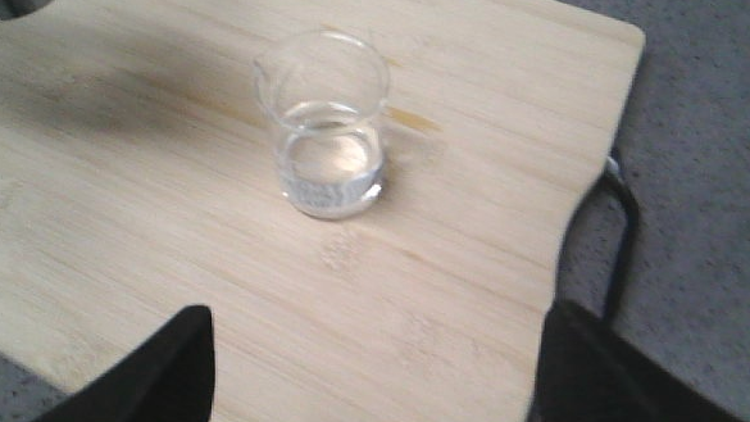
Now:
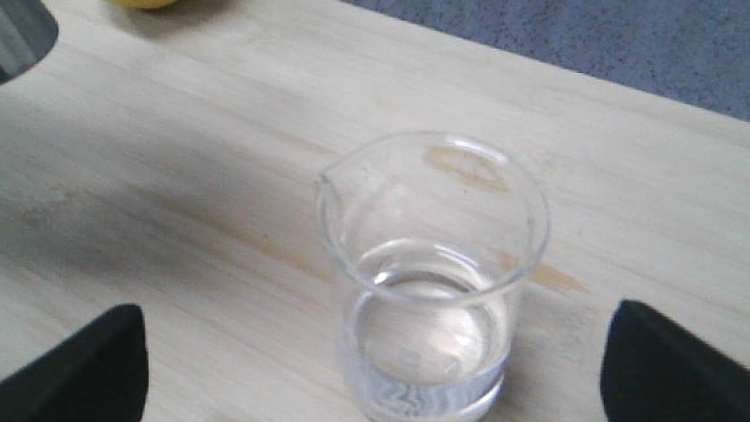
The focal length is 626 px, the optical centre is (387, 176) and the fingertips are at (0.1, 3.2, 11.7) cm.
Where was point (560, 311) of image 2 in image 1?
[423, 144]
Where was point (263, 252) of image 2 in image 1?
[222, 113]
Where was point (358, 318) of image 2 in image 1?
[289, 151]
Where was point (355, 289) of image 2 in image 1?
[285, 133]
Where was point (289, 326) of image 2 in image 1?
[244, 160]
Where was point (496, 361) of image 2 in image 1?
[372, 168]
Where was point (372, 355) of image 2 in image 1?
[298, 172]
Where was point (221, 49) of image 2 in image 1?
out of view
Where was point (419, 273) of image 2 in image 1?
[325, 122]
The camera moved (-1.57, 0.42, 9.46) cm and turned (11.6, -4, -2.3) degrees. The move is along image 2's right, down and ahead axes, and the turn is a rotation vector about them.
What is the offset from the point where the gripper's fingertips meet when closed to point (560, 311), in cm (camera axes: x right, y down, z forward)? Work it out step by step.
In image 1: (423, 144)
Lens distortion: small
With the camera's turn undone = (423, 144) rotated by (-11.6, 4, 2.3) degrees = (467, 274)
Shift in x = 467 - 560 = -93 px
Pixels from centre = 467 - 387 = 80 px
Depth = (focal length * move right - pixels from centre * move ahead) / shift = (626 * (-1.57) - 80 * 9.46) / (-93) = (-982.82 - 756.8) / (-93) = -1739.62 / (-93) = 18.7 cm
Right of the camera = (x - centre x) * depth / focal length = (560 - 387) * 18.7 / 626 = 5.2 cm
Down from the camera = (y - centre y) * depth / focal length = (311 - 176) * 18.7 / 626 = 4.0 cm
From the fingertips = (right, down, depth) - fingertips = (5.2, 4.0, 18.7) - (0.1, 3.2, 11.7) = (5.1, 0.8, 7.0) cm
Would closing now pinch that exact spot? no
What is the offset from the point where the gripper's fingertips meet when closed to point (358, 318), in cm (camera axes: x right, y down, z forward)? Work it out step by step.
In image 1: (289, 151)
Lens distortion: small
With the camera's turn undone = (289, 151) rotated by (-11.6, 4, 2.3) degrees = (331, 275)
Shift in y = 275 - 318 = -43 px
Pixels from centre = 275 - 176 = 99 px
Depth = (focal length * move down - pixels from centre * move ahead) / shift = (626 * 0.42 - 99 * 9.46) / (-43) = (262.92 - 936.54) / (-43) = -673.62 / (-43) = 15.7 cm
Right of the camera = (x - centre x) * depth / focal length = (358 - 387) * 15.7 / 626 = -0.7 cm
Down from the camera = (y - centre y) * depth / focal length = (318 - 176) * 15.7 / 626 = 3.6 cm
From the fingertips = (right, down, depth) - fingertips = (-0.7, 3.6, 15.7) - (0.1, 3.2, 11.7) = (-0.8, 0.4, 4.0) cm
Would closing now pinch that exact spot? no
